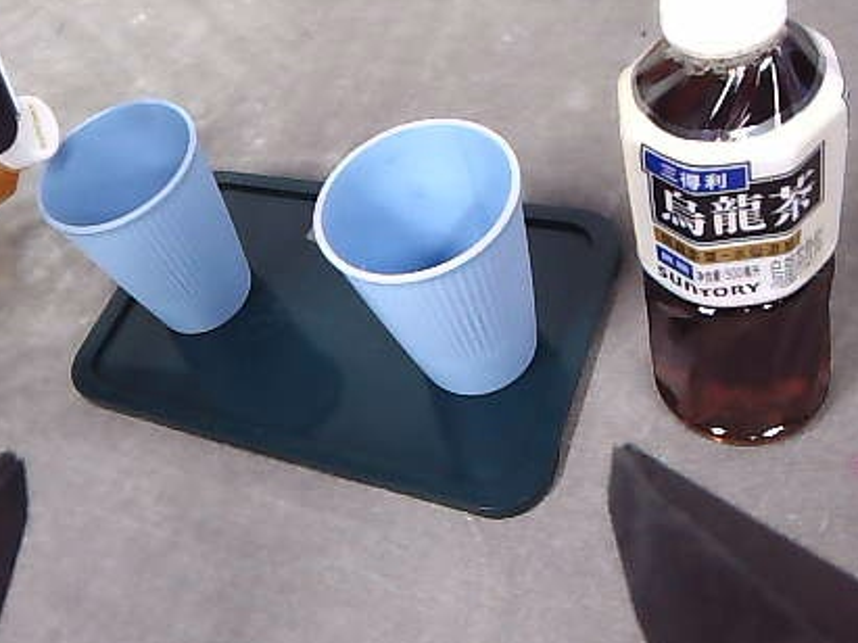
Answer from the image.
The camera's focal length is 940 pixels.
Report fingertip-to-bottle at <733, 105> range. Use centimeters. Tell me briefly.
Approximately 18.1 cm.
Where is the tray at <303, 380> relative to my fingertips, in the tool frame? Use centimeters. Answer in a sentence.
The gripper should go 0.7 cm left, 15.2 cm down and 30.0 cm forward.
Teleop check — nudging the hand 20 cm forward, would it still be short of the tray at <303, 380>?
Yes
